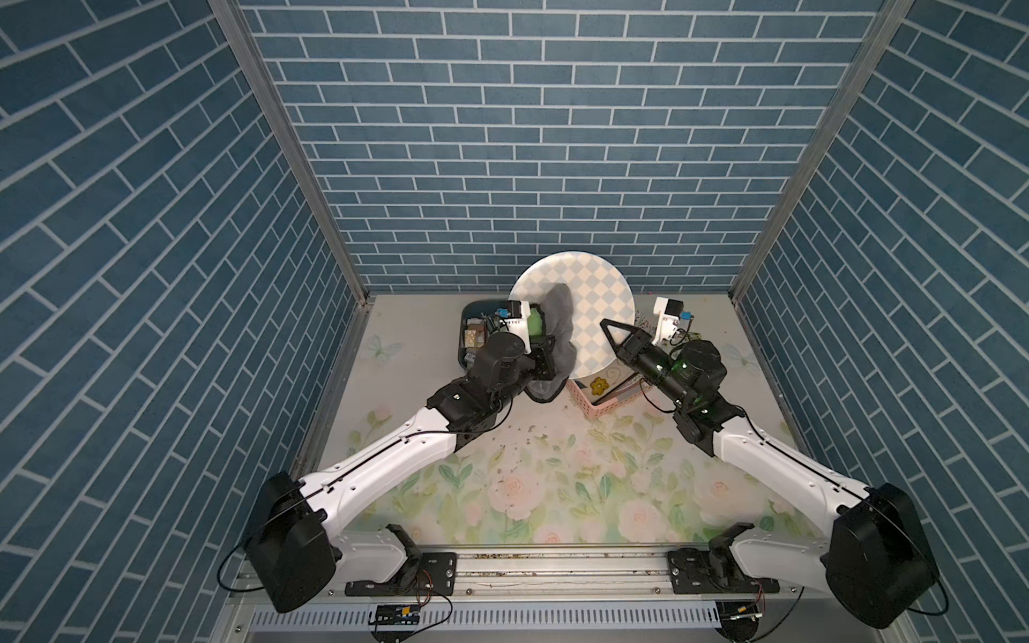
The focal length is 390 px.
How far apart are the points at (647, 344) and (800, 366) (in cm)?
55.8
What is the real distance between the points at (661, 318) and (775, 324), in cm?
59.2
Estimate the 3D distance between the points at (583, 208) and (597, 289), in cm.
36.3
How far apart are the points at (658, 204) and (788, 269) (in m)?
0.376
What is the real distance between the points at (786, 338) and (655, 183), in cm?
53.4
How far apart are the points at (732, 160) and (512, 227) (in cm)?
57.0
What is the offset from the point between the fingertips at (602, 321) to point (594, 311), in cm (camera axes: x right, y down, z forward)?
-1.3, -2.0, 0.7
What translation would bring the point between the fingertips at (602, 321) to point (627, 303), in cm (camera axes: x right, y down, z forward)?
4.6, -3.4, -0.6
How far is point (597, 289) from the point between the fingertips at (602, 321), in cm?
6.5
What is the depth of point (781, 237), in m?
1.068
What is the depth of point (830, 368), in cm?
88.4
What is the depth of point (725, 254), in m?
1.157
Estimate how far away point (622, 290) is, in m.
0.749
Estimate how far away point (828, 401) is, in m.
0.895
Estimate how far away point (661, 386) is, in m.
0.668
